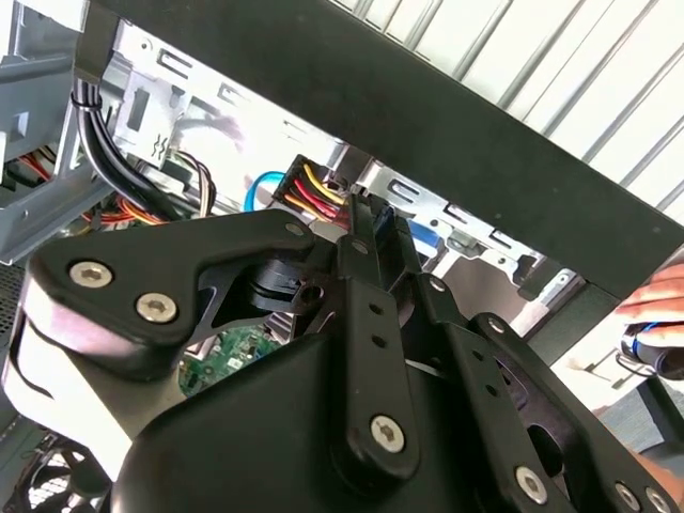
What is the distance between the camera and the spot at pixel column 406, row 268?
around 13.4 cm

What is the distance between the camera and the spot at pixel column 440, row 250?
around 19.0 cm

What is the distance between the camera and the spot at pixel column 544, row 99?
around 30.3 cm

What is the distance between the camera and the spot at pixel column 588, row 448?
around 8.9 cm

